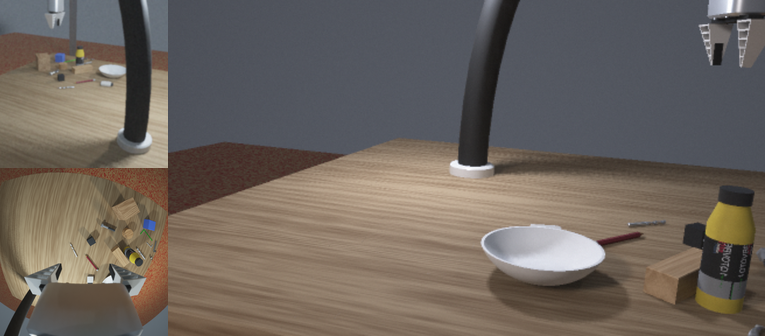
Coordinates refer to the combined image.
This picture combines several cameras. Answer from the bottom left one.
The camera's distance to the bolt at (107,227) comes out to 13in.
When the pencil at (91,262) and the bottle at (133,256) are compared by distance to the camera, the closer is the bottle.
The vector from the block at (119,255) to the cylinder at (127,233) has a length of 4in.
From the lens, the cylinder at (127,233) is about 12in away.
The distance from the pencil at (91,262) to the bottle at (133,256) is 7in.
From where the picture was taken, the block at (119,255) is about 14in away.
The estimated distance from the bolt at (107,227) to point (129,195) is 7in.
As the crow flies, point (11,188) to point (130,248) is 27in.
